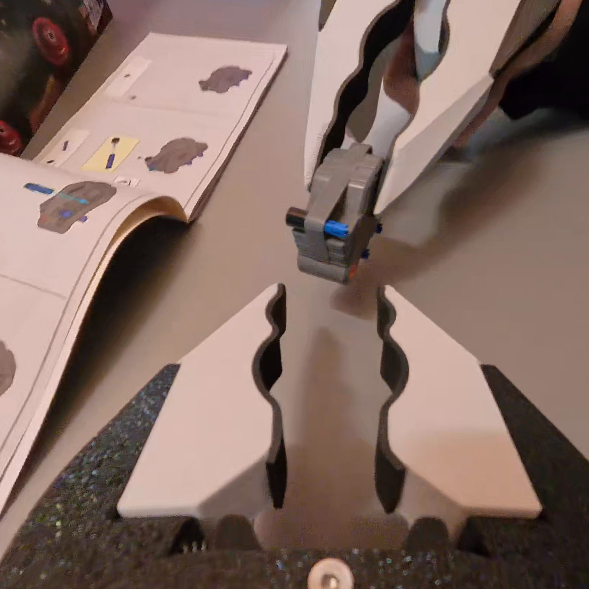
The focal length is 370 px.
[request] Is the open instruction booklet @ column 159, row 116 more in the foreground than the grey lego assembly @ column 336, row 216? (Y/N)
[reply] N
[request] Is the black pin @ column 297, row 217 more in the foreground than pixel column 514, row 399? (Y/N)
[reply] N
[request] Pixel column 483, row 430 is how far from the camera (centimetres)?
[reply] The camera is 7.1 cm from pixel column 483, row 430.
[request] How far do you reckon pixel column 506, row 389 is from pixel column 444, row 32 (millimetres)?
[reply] Approximately 144 mm.
